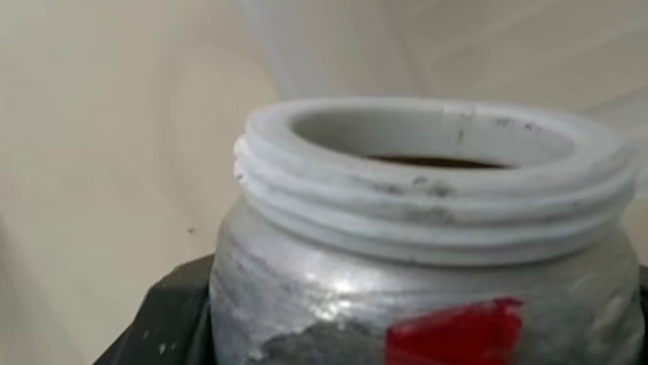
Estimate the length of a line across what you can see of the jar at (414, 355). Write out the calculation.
Actual size ≈ 4.5 cm
Endpoints: (217, 355), (637, 355)
Size in the image = 637 - 217 = 420 px
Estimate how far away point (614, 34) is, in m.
0.15
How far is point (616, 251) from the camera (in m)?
0.07
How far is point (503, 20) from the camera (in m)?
0.16
